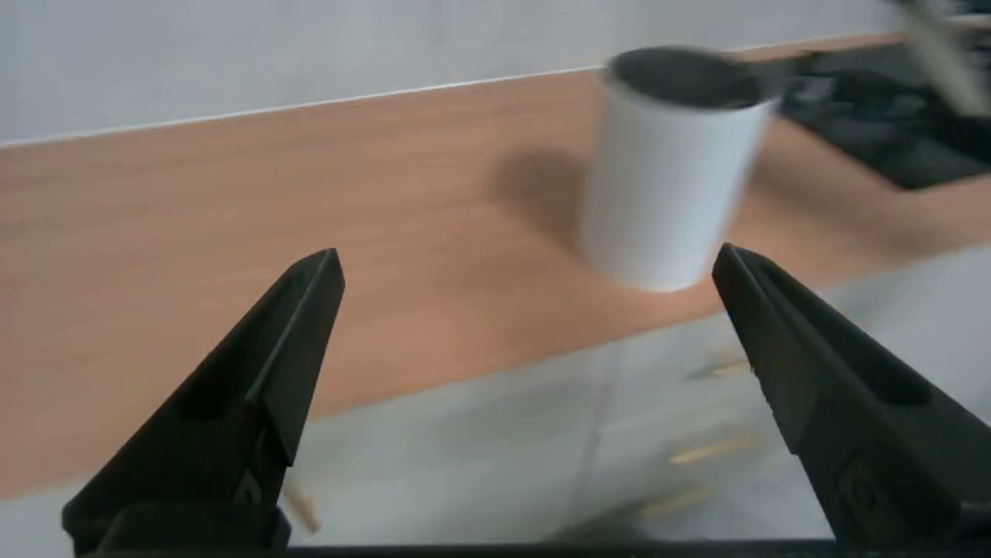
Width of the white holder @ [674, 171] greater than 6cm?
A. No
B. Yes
B
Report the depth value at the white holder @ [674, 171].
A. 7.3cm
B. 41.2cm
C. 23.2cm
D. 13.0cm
B
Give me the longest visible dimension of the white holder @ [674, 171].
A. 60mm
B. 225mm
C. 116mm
B
